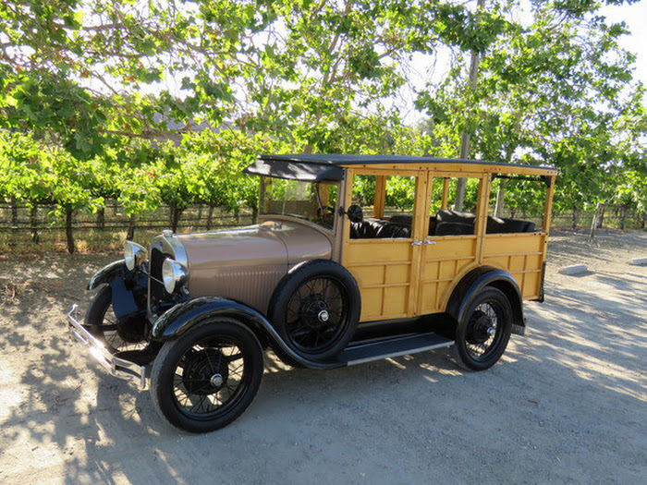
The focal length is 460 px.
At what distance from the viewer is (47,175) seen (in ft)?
25.2

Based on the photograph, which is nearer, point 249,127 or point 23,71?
point 23,71

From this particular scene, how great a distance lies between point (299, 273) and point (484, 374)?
262 cm

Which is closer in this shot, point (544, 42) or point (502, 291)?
point (502, 291)

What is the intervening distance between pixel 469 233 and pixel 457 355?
1.40 meters

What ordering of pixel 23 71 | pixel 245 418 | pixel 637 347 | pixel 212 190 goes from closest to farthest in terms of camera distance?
pixel 245 418
pixel 23 71
pixel 637 347
pixel 212 190

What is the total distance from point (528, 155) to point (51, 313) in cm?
916

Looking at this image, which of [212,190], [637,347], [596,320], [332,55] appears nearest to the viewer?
[637,347]

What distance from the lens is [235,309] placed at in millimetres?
3576

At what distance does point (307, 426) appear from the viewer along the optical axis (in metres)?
3.85

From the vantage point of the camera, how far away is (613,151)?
8906mm

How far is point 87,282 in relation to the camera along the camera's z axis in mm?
7754

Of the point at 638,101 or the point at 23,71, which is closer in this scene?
the point at 23,71

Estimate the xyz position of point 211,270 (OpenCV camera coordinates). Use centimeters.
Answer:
(-96, 24, 395)

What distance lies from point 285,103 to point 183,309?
5381 millimetres

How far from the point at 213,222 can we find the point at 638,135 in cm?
1251

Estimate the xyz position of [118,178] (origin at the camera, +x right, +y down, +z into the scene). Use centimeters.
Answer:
(-404, -126, 909)

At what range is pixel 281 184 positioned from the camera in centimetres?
496

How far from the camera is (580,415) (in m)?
4.29

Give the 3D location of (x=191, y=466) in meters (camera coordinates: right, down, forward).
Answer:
(-0.92, 1.57, 3.22)

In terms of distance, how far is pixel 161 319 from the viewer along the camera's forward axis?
344 centimetres

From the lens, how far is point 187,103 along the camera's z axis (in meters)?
5.97

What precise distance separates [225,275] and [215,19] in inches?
180
